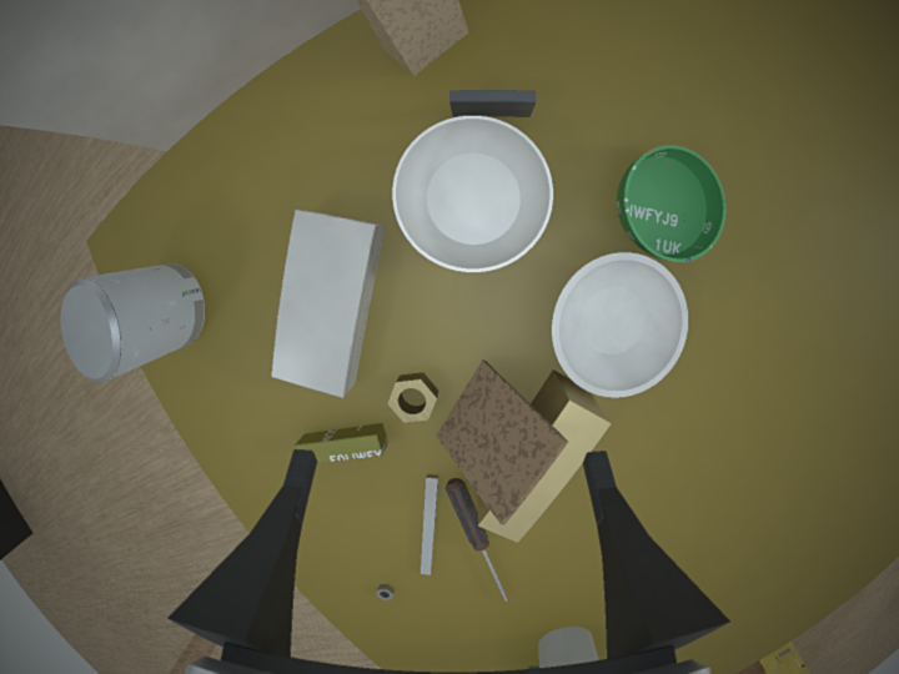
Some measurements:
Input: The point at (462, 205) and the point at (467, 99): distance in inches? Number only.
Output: 2.9
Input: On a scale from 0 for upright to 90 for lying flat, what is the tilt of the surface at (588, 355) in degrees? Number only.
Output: 53
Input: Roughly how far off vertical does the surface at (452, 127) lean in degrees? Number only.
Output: 10
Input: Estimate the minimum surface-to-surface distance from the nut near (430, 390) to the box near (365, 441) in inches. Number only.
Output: 0.8
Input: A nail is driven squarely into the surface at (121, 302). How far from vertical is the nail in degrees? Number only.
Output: 90
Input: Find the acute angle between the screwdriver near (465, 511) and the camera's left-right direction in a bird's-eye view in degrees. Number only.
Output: 70
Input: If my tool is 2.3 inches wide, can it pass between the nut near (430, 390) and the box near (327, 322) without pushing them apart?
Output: Nope
